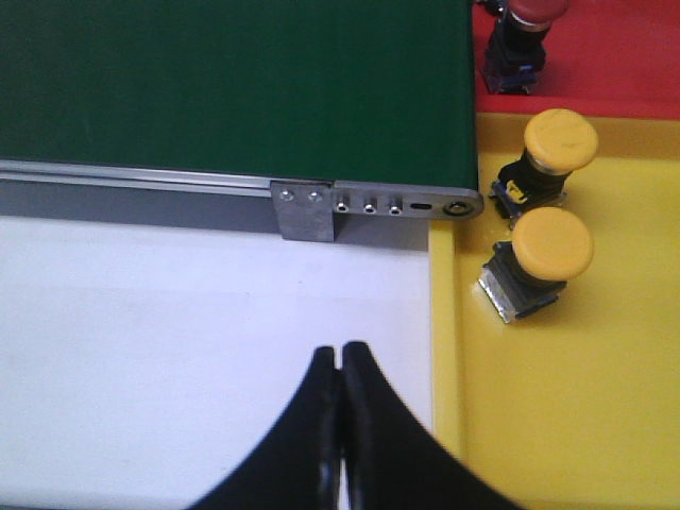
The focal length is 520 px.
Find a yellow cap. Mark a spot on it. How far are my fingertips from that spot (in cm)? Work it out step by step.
Where the fingertips would meet: at (350, 386), depth: about 11.7 cm
Yellow cap: at (550, 239), depth: about 25.0 cm
Forward = object depth - fingertip depth = 25.0 - 11.7 = 13.3 cm
Right of the fingertips: about 9.9 cm
Down from the fingertips: about -3.3 cm
Straight-line distance = sqrt(forward^2 + right^2 + down^2) = sqrt(13.3^2 + 9.9^2 + (-3.3)^2) = 16.9 cm
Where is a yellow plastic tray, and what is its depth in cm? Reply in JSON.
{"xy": [558, 401], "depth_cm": 29.2}
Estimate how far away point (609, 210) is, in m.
0.342
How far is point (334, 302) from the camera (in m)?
0.320
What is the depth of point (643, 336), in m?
0.306
